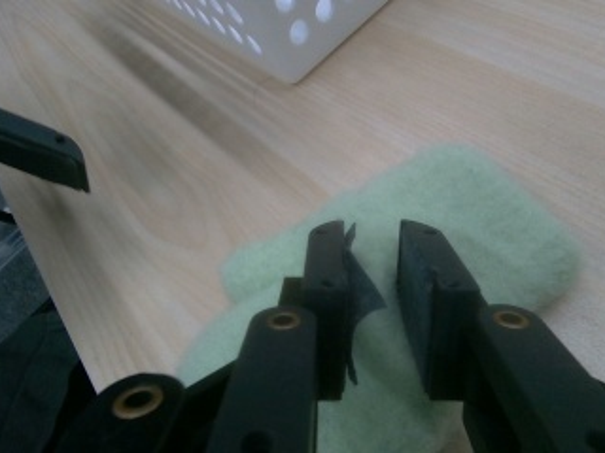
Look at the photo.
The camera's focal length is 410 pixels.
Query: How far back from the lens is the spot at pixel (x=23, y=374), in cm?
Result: 27.4 cm
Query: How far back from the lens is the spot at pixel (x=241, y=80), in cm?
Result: 20.6 cm
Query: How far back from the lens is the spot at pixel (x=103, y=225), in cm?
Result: 19.4 cm
